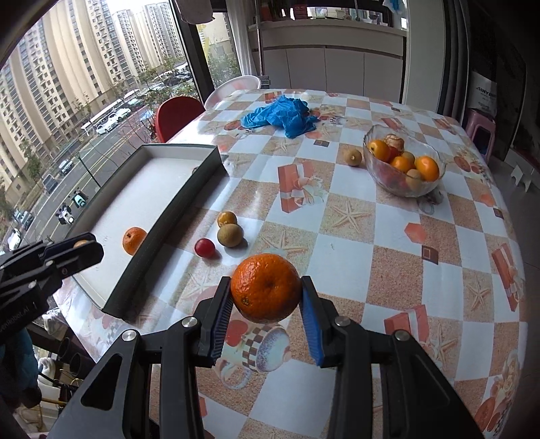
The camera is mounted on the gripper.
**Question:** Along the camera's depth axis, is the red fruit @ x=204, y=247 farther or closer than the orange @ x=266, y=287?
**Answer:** farther

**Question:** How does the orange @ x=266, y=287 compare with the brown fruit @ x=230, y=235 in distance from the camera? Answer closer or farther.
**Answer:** closer

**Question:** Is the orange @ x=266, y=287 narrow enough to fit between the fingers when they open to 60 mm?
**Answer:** yep

